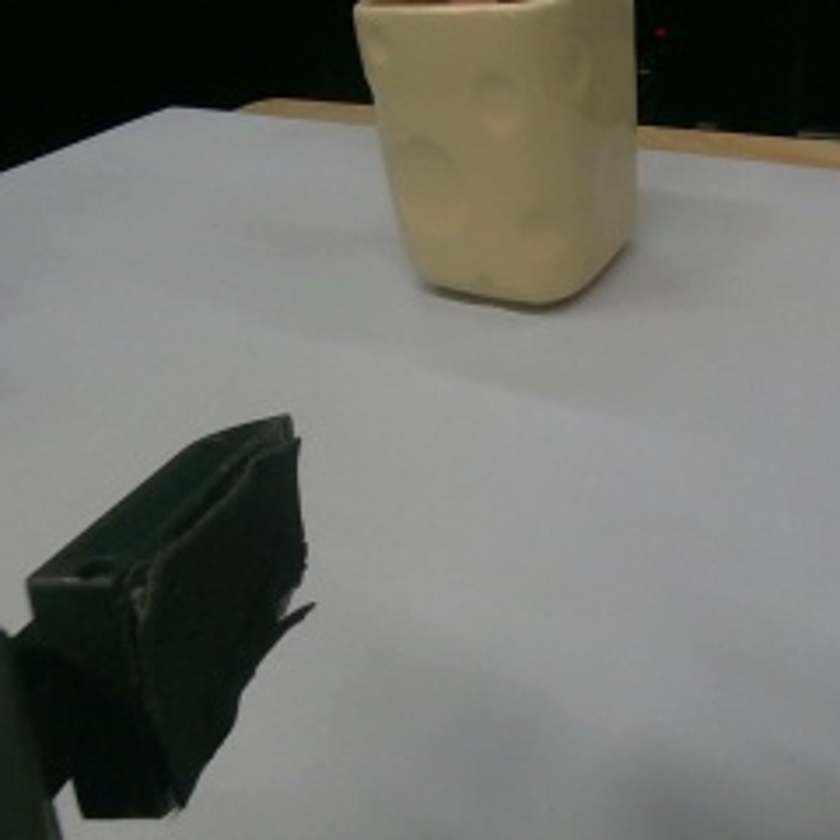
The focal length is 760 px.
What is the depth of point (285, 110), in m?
0.623
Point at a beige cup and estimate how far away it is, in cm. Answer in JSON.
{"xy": [502, 78], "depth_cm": 24.4}
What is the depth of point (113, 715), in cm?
6.4
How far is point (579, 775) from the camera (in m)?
0.155
